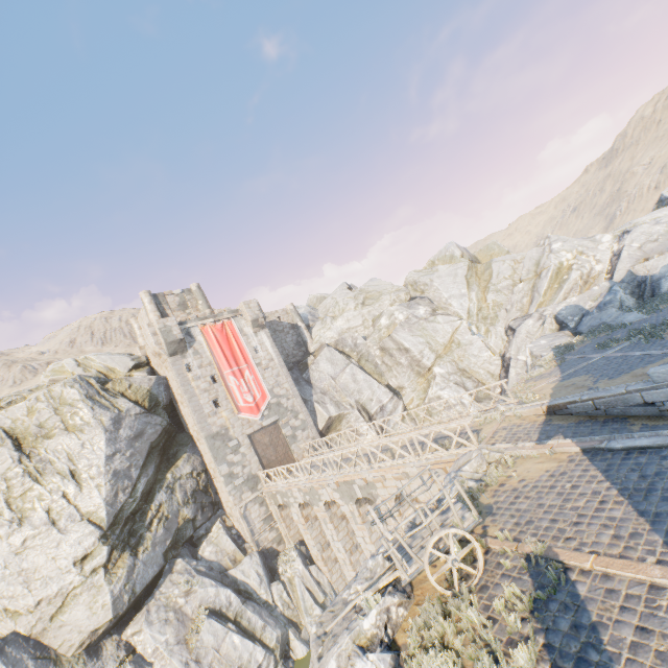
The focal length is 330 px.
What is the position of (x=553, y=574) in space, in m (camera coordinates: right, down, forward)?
(3.81, 4.17, 5.79)

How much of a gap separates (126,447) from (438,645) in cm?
2189

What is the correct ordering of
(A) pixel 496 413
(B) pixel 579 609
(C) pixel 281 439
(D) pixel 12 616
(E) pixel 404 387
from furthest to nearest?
1. (E) pixel 404 387
2. (C) pixel 281 439
3. (D) pixel 12 616
4. (A) pixel 496 413
5. (B) pixel 579 609

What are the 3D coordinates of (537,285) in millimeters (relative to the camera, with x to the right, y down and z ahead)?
(17199, -4112, 28297)

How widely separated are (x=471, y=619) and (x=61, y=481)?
22553mm

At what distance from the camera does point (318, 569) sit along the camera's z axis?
22.3 m

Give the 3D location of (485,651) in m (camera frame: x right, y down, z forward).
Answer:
(2.36, 4.95, 5.20)

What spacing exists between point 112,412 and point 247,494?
10787mm

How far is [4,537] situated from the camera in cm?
1739

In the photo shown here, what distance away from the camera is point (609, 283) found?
2319 cm

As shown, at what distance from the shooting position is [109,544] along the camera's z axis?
18281 mm

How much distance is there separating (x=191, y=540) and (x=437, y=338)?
2580 cm

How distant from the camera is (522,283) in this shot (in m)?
30.2

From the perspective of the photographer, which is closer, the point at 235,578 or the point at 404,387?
the point at 235,578

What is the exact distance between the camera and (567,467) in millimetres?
8844

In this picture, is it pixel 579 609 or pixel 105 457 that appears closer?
pixel 579 609

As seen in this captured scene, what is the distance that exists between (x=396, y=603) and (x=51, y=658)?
2050 cm

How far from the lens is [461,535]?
6.85m

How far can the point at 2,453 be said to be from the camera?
63.6ft

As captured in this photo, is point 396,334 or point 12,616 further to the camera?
point 396,334

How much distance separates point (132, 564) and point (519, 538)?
2087 cm

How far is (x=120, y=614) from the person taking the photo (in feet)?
57.0

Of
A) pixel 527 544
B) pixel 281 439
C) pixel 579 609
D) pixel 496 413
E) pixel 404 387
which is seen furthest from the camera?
pixel 404 387
